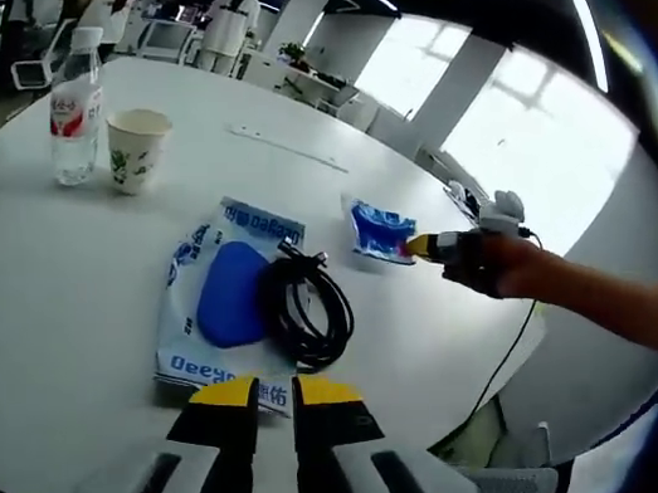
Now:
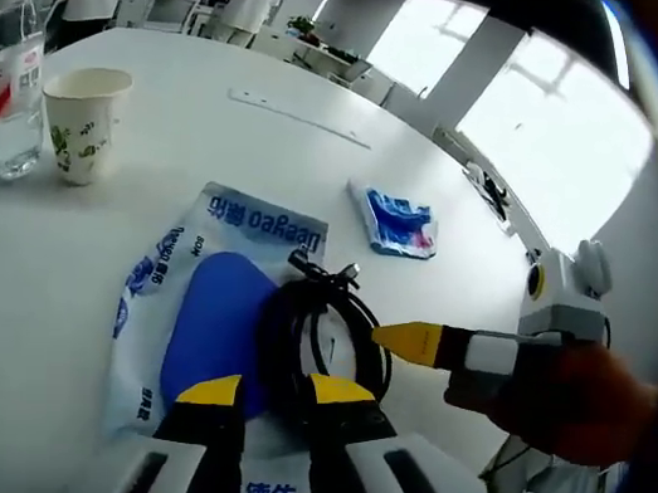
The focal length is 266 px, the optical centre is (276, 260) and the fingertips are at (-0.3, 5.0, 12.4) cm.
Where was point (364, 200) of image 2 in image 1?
[350, 212]
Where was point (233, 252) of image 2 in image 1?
[241, 241]
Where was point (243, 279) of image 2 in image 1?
[247, 258]
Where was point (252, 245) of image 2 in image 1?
[253, 238]
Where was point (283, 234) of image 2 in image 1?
[274, 232]
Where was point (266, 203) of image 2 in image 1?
[263, 211]
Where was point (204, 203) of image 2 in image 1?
[221, 210]
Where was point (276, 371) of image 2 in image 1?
[270, 312]
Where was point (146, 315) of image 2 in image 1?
[186, 276]
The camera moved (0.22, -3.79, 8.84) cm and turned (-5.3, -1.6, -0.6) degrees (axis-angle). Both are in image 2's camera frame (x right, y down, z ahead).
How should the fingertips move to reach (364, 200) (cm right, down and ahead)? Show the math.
Match in image 1: (350, 212)
Lens distortion: too large to triangulate
Depth by eye ~ 27.4 cm
Right of the camera ~ 9.6 cm
Down from the camera ~ -6.5 cm
Offset = (right, down, depth) - fingertips = (9.6, -6.5, 27.4) - (-0.3, 5.0, 12.4) = (9.9, -11.5, 15.0) cm
Would the fingertips close on that exact spot? no
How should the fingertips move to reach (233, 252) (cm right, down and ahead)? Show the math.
Match in image 1: (241, 241)
Lens distortion: small
Corrected for the turn = (241, 241) rotated by (5.3, 1.6, 0.6) degrees = (249, 216)
Shift in y = 216 - 252 = -36 px
Pixels from centre = 216 - 260 = -44 px
Depth = (focal length * move down - pixels from centre * move ahead) / shift = (266 * (-3.79) - (-44) * 8.84) / (-36) = (-1008.14 - (-388.96)) / (-36) = -619.18 / (-36) = 17.2 cm
Right of the camera = (x - centre x) * depth / focal length = (233 - 276) * 17.2 / 266 = -2.8 cm
Down from the camera = (y - centre y) * depth / focal length = (252 - 260) * 17.2 / 266 = -0.5 cm
Offset = (right, down, depth) - fingertips = (-2.8, -0.5, 17.2) - (-0.3, 5.0, 12.4) = (-2.5, -5.5, 4.8) cm
Would the fingertips close on that exact spot? no
